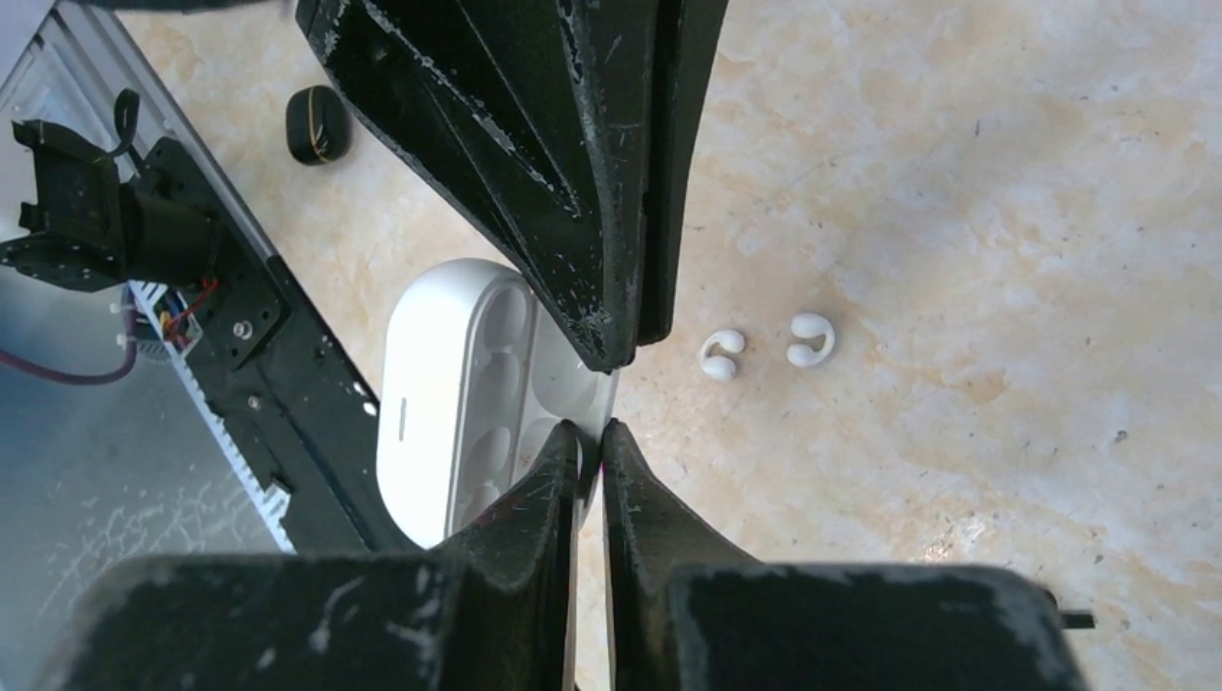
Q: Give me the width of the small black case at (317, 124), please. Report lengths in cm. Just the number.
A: 4.4
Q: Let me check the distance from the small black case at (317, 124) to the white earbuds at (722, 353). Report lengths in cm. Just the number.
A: 31.5
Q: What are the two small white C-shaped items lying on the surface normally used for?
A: Listening to audio
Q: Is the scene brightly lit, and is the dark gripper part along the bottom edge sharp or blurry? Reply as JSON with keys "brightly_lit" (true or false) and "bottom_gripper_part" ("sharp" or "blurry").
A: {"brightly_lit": true, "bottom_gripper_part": "blurry"}
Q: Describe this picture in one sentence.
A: Worn black gripper fingers hold part of an open white case above a beige mottled surface, with two small white clip-like earbuds and a small black object lying nearby and some machinery at the left.
